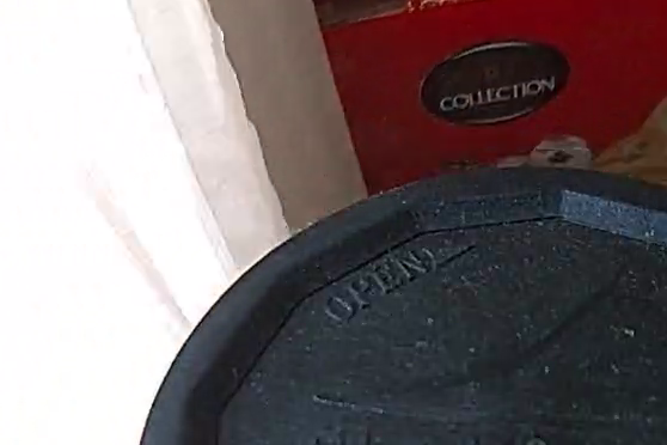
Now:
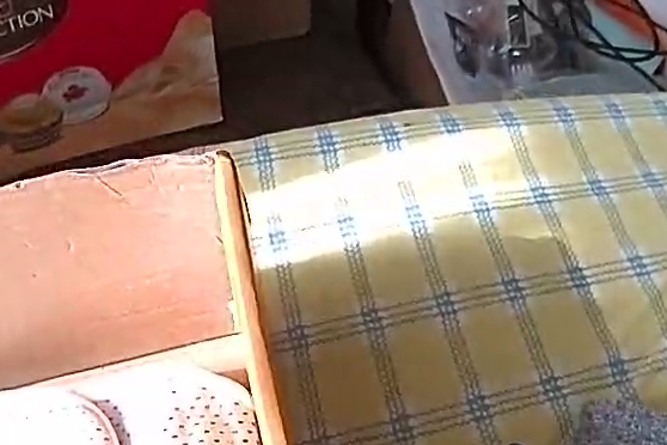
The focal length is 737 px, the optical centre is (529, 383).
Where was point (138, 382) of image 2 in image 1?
out of view
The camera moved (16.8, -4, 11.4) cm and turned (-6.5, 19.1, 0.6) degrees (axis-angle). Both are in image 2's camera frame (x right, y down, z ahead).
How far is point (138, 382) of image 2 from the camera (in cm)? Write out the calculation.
Match in image 1: out of view, so can't triangulate
Estimated depth ~ 22.6 cm
